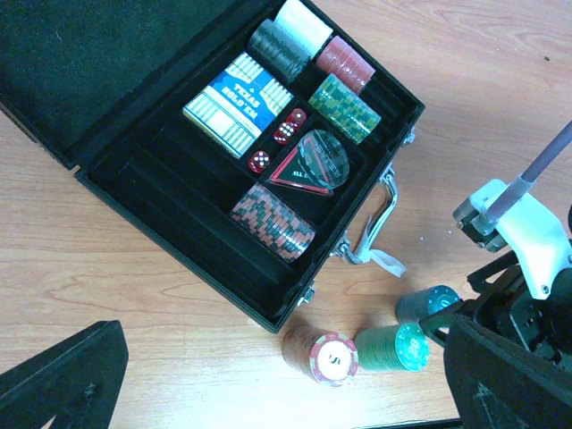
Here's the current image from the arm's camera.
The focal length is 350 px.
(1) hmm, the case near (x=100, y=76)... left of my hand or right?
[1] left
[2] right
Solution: [1] left
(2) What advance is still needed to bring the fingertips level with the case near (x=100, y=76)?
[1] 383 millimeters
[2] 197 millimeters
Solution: [2] 197 millimeters
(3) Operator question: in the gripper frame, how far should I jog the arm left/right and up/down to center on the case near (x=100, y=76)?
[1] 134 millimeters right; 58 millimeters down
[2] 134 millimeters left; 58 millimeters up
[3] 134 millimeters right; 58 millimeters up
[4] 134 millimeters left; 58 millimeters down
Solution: [2] 134 millimeters left; 58 millimeters up
